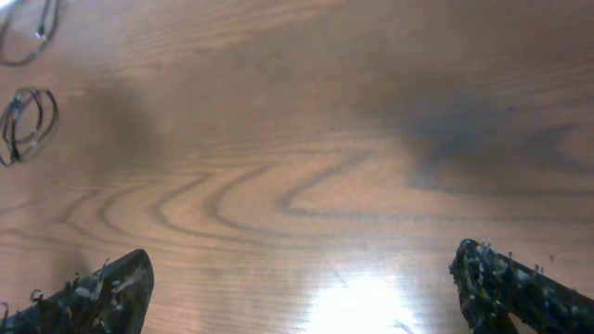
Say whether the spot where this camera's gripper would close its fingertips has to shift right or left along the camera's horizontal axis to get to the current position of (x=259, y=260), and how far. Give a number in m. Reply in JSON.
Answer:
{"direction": "left", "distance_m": 0.038}

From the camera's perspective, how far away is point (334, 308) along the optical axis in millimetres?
283

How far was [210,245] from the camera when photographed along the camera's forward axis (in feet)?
1.170

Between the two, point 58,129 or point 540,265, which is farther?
point 58,129

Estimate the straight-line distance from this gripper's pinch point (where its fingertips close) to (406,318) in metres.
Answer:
0.212

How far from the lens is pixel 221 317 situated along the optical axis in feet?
1.088

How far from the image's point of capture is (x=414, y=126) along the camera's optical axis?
286mm

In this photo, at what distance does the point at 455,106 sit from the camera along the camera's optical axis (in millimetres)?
274

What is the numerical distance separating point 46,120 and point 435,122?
0.673 metres

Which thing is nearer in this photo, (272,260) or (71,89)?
(272,260)

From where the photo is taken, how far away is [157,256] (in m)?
0.387

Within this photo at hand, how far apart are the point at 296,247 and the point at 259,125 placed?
0.148 meters

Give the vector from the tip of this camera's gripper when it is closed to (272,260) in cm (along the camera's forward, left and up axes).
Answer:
(22.5, 2.3, -6.6)

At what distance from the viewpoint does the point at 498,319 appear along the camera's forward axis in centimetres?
6.9

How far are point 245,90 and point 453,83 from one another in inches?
9.21

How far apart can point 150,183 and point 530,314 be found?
43.5 cm

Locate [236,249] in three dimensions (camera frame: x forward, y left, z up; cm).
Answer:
(34.0, 6.6, -9.5)

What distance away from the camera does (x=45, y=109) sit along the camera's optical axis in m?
0.579

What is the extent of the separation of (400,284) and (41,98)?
0.724 m

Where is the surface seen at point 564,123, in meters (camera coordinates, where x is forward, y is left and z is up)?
(0.238, -0.216, 0.033)

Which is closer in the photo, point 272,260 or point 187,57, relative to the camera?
point 272,260

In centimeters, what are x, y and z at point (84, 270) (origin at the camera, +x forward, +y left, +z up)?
(44.0, 30.9, -15.5)

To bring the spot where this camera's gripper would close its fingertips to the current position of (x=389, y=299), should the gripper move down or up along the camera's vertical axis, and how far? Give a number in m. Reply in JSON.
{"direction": "down", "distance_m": 0.084}

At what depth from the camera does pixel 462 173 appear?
0.261 meters

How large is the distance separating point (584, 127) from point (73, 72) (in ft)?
2.414

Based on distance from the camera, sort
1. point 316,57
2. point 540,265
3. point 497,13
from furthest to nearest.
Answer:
point 316,57 > point 497,13 > point 540,265

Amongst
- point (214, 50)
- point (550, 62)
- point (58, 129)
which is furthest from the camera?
point (58, 129)
